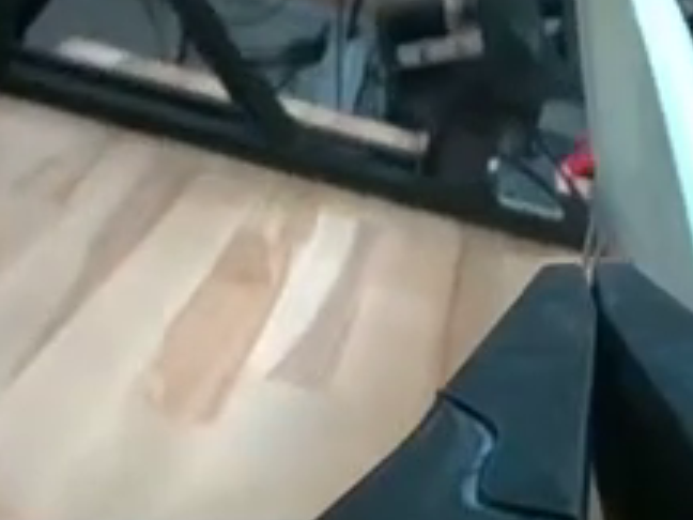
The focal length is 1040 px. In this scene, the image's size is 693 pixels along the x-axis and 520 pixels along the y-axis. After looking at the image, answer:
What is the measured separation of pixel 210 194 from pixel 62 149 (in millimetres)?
105

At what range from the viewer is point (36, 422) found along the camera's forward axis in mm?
465

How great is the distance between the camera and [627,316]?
9.0cm

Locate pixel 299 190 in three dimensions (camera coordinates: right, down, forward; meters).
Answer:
(-0.031, -0.051, 0.770)

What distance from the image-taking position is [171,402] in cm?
49.6

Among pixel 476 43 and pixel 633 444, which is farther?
pixel 476 43

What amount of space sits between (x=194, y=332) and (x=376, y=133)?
1.395 ft

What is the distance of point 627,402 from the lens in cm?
8.4

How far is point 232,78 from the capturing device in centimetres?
77.9

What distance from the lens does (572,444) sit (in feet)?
0.23

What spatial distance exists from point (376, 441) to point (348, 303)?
136 millimetres

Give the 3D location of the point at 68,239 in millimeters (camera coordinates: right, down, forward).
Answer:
(-152, -14, 620)

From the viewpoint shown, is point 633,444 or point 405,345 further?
point 405,345

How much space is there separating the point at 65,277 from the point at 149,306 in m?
0.05

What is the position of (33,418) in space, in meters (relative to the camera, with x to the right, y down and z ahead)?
(-0.125, 0.063, 0.467)

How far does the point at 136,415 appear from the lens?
483 mm

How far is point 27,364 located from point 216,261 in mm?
156

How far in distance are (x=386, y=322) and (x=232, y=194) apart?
0.18 meters

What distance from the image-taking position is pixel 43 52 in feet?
2.72

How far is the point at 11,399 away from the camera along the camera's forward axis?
0.48m
